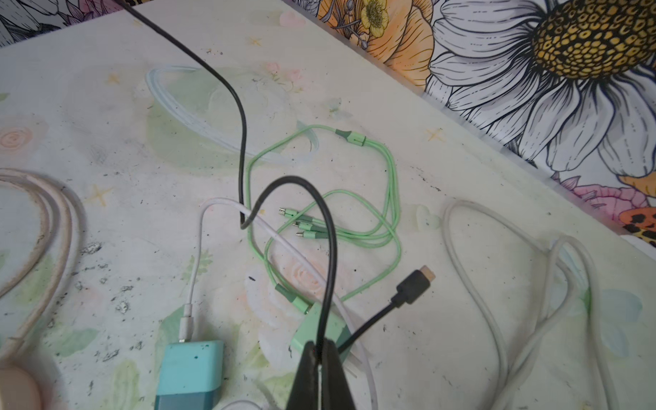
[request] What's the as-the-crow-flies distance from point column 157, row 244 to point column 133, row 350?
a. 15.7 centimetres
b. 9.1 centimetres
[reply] b. 9.1 centimetres
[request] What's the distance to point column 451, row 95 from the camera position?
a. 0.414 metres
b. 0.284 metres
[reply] a. 0.414 metres
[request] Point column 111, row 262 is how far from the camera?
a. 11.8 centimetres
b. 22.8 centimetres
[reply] b. 22.8 centimetres
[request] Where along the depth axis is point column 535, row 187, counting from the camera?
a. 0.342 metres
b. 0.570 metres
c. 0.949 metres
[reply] a. 0.342 metres
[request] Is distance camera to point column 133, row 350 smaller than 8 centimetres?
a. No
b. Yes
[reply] a. No
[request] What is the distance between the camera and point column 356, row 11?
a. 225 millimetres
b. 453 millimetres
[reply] b. 453 millimetres
